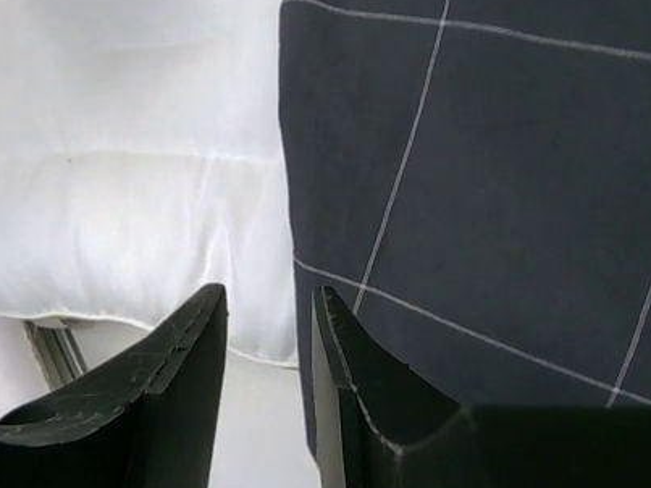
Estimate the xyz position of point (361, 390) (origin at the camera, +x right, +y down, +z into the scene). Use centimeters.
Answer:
(0.5, 1.9, 8.6)

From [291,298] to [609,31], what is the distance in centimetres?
15.6

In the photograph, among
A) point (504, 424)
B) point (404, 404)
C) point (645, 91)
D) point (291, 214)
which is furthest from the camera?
point (291, 214)

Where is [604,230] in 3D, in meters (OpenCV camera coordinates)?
(0.091, -0.005, 0.211)

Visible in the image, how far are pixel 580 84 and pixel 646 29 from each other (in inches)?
0.97

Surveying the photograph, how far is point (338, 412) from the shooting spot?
0.078 metres

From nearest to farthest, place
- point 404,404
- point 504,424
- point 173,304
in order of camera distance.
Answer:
point 504,424 < point 404,404 < point 173,304

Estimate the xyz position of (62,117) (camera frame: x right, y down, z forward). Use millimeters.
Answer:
(-155, -75, 362)

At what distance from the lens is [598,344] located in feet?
0.703

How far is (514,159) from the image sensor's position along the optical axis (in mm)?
224

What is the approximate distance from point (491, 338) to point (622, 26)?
11.2 cm

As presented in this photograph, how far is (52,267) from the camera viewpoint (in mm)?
368

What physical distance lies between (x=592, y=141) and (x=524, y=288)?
54 millimetres

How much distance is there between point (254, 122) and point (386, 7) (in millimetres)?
80

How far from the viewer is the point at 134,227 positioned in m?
0.328

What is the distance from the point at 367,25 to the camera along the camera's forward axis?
24.8cm

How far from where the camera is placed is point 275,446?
39.8cm

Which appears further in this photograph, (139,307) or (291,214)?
(139,307)

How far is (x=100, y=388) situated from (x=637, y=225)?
0.587 ft

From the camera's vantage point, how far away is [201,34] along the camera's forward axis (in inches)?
12.09

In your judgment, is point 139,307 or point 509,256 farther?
point 139,307

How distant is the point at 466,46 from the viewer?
0.755ft
